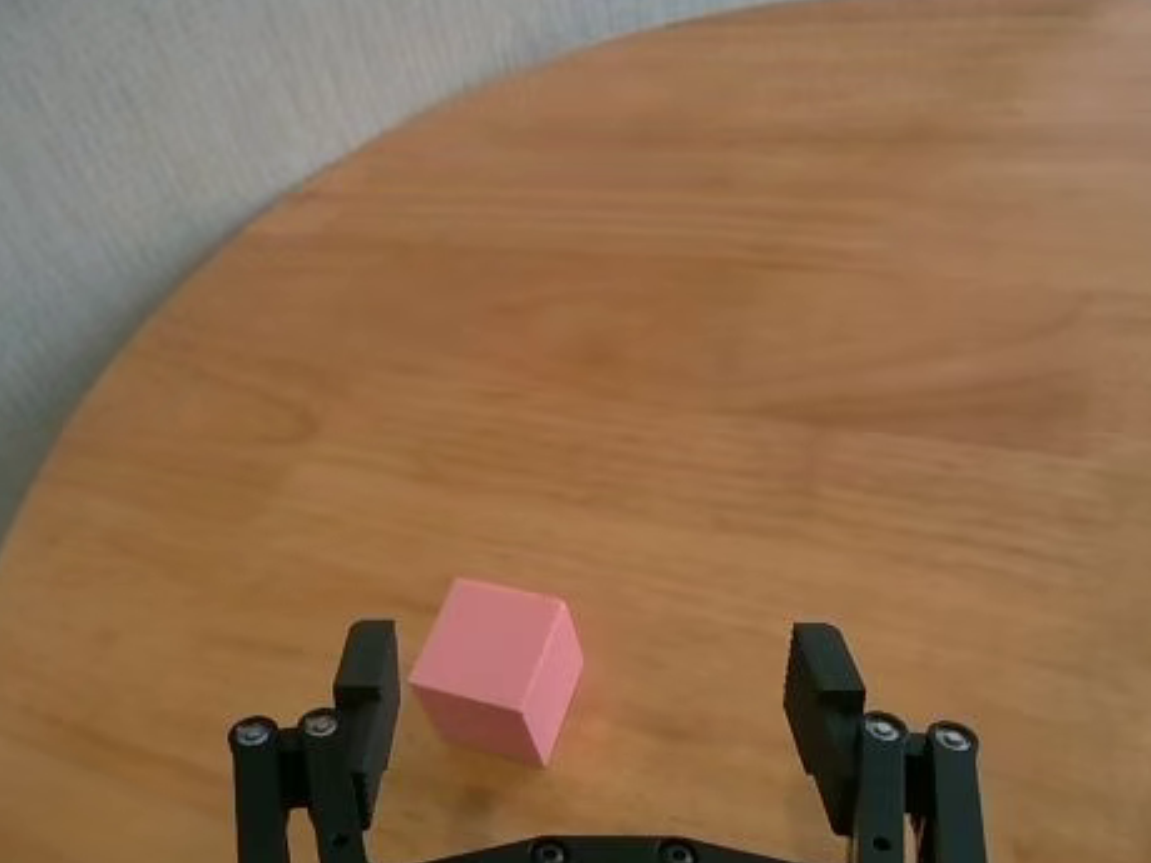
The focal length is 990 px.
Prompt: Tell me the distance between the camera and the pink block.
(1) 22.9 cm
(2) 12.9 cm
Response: 1

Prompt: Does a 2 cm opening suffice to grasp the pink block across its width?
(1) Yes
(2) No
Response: 2

